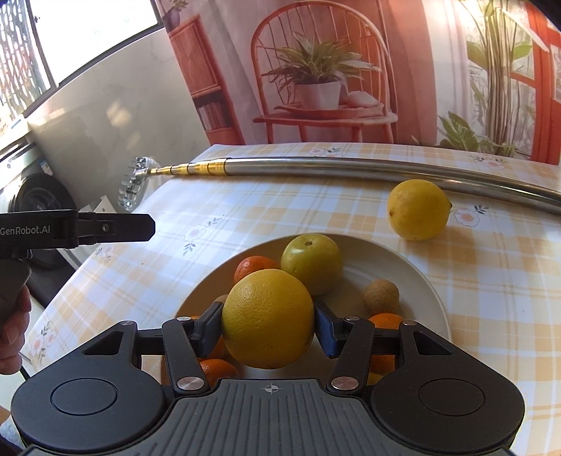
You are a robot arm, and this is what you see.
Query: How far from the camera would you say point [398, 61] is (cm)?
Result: Point [398, 61] sits 46 centimeters from the camera.
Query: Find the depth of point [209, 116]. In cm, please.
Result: Looking through the camera, point [209, 116] is about 89 centimeters away.
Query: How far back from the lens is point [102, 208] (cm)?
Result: Point [102, 208] is at a depth of 103 centimeters.
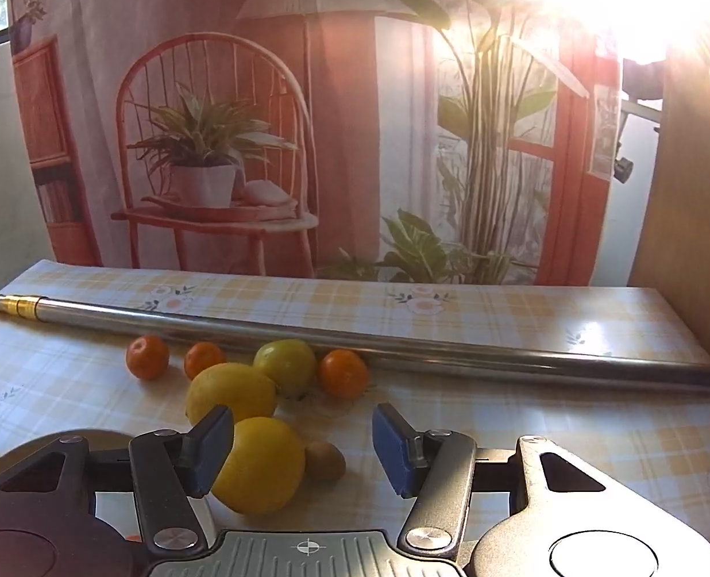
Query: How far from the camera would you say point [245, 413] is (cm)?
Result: Point [245, 413] sits 26 centimeters from the camera.
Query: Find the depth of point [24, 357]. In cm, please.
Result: Looking through the camera, point [24, 357] is about 34 centimeters away.
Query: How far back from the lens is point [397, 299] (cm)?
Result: Point [397, 299] is at a depth of 45 centimeters.
